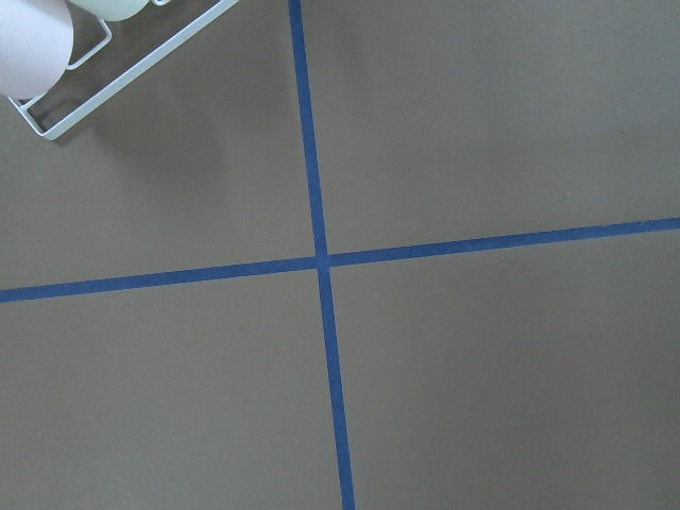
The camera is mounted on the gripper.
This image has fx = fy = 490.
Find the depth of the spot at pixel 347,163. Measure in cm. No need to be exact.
40 centimeters, roughly.
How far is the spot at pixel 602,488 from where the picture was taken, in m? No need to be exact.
I'd estimate 0.40 meters.
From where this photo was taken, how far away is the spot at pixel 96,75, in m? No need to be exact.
Around 0.39 meters.
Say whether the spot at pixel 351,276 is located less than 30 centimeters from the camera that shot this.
no
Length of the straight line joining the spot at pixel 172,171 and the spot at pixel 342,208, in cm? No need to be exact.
The distance is about 14 centimeters.
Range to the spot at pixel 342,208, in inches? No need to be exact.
It's about 16 inches away.
